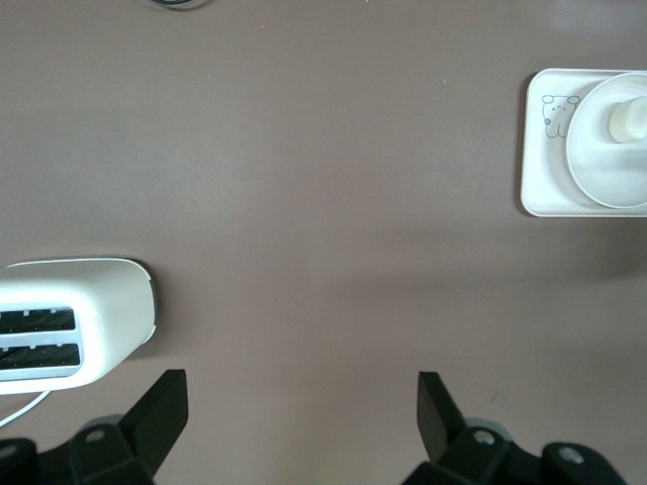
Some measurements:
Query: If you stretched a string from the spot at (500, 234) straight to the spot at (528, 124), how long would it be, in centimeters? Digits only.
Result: 17.1
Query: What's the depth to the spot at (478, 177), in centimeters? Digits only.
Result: 59.9
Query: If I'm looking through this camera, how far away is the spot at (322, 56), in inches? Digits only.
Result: 22.1
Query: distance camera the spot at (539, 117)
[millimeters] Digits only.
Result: 591
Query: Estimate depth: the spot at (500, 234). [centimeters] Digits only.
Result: 61.3
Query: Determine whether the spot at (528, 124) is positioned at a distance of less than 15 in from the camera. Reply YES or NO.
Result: NO
